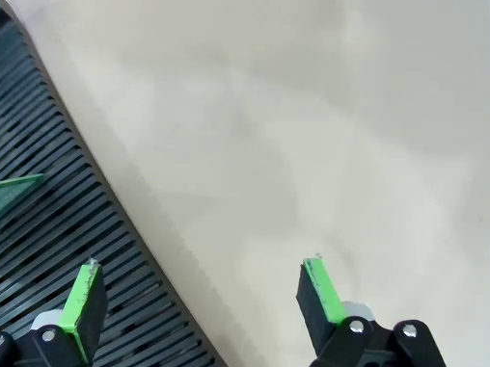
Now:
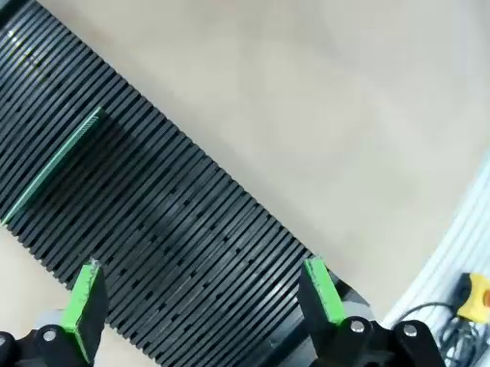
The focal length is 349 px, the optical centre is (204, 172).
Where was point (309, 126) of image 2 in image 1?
[307, 251]
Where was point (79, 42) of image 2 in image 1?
[42, 83]
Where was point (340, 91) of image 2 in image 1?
[368, 208]
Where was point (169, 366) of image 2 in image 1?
out of view
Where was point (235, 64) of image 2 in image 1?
[225, 145]
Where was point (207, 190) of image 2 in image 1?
[138, 305]
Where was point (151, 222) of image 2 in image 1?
hidden
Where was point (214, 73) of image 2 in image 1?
[193, 153]
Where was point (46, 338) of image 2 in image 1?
on the gripper
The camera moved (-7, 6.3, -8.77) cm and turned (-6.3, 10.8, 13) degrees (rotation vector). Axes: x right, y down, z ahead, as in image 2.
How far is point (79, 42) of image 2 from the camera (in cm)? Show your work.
In image 1: (42, 83)
Lens distortion: too large to triangulate
Estimated depth ~ 30.2 cm
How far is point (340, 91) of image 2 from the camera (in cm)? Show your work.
In image 1: (368, 208)
Lens distortion: too large to triangulate
Estimated depth ~ 34.3 cm
